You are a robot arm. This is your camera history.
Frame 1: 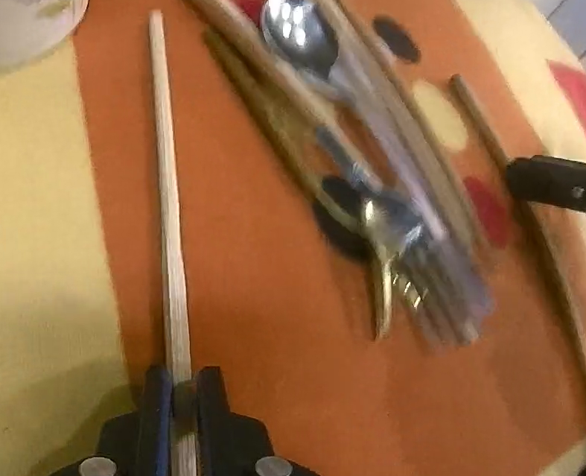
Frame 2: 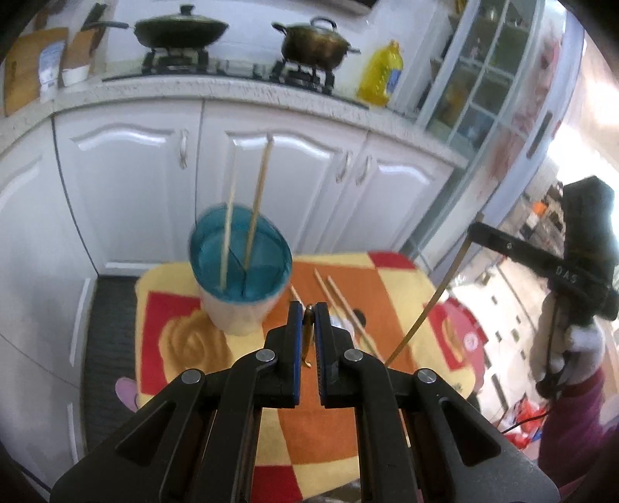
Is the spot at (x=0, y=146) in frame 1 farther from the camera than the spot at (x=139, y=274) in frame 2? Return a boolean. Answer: False
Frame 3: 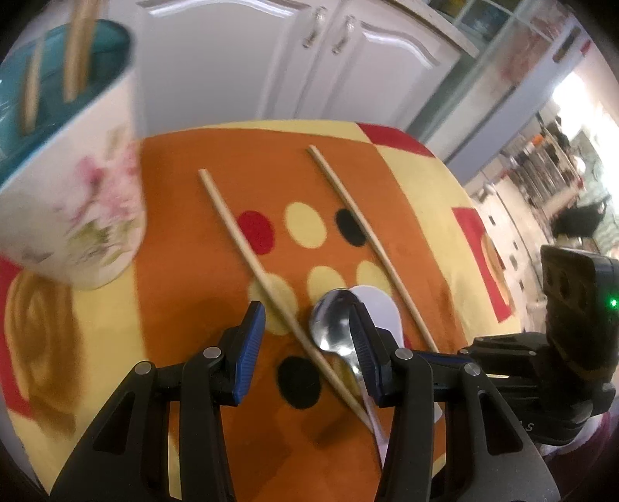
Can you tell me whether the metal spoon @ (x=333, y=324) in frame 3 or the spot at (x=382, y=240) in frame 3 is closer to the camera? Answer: The metal spoon @ (x=333, y=324) in frame 3
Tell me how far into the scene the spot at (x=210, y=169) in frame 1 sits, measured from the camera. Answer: 15.9 cm
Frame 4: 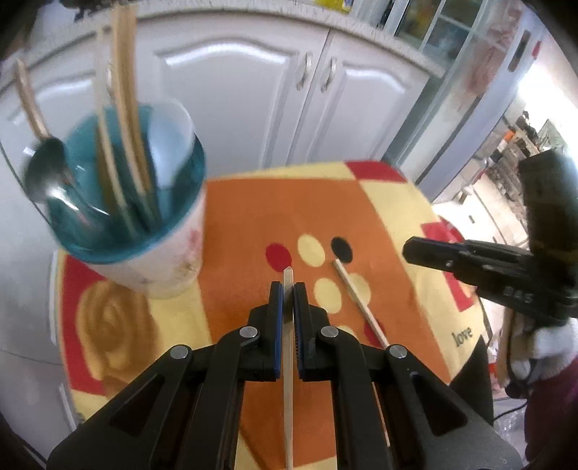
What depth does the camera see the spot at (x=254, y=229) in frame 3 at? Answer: 16.7 cm
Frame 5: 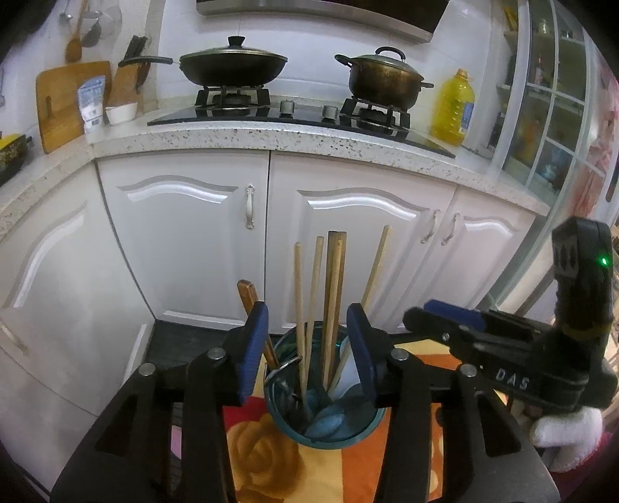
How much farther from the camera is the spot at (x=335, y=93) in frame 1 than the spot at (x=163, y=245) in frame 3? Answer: 4.9 cm
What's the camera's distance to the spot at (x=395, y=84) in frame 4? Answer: 51.9 cm
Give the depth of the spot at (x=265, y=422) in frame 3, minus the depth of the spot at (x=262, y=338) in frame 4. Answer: 3.5 cm
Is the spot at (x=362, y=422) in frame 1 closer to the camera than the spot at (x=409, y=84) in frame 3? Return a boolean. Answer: True
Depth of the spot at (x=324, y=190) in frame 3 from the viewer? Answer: 20.5 cm
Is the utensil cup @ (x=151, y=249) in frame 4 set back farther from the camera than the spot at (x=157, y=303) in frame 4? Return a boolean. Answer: False
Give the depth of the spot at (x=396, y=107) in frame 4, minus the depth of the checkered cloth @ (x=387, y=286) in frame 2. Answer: 13.9 cm
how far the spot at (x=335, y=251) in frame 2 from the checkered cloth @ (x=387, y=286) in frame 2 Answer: 49.6 cm
